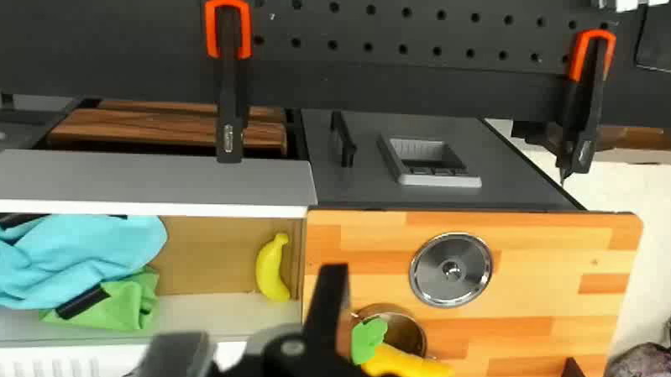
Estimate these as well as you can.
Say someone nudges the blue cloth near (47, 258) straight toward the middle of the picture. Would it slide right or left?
right

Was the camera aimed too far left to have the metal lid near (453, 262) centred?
yes

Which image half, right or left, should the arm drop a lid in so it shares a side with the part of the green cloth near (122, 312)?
left

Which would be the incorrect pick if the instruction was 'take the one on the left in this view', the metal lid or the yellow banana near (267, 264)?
the metal lid

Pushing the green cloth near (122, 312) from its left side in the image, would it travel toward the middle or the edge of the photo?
the middle

